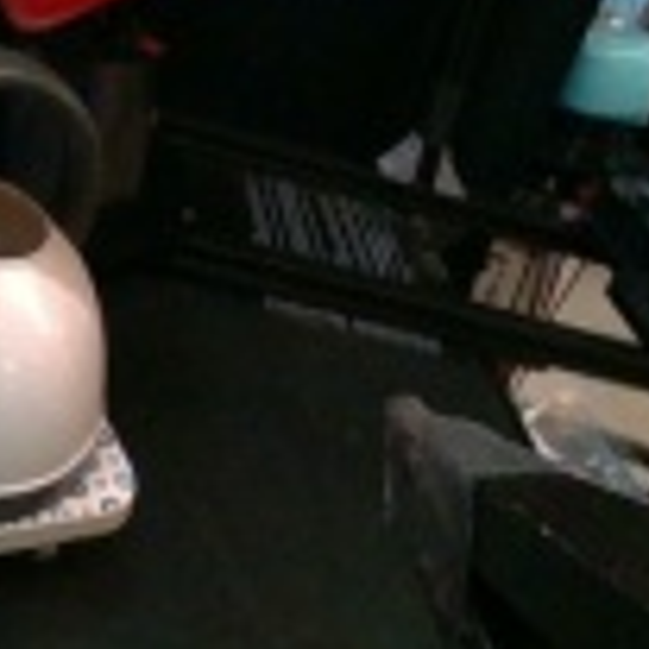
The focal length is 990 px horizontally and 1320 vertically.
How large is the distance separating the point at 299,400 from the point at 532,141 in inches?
16.35

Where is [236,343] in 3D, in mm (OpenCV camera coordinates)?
(-53, 8, 585)

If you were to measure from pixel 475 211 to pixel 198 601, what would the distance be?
0.505 m

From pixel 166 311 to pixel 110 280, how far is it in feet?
0.124

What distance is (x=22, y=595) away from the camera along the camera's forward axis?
1.269ft

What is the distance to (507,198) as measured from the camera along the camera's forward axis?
3.023ft

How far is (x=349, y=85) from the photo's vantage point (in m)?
0.847

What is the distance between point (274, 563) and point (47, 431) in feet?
0.442

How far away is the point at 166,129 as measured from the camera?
0.786 metres

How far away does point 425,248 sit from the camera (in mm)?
807

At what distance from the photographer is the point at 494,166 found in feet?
2.937

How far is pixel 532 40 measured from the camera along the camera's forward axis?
86.6 cm

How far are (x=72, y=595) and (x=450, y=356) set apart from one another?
341 mm

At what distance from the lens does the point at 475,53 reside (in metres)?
0.847

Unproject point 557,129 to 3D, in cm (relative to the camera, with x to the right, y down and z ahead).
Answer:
(21.3, -13.7, 96.6)

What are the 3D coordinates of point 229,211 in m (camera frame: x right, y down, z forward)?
(-0.070, -0.063, 0.726)

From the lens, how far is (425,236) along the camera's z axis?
82.5 centimetres

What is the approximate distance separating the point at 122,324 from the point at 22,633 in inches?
7.96
